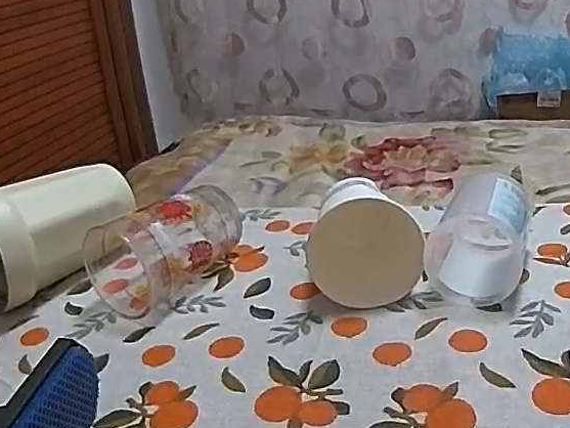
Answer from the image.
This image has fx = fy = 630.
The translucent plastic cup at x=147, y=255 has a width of 2.3 in.
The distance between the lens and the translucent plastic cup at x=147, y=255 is 14.7 in.
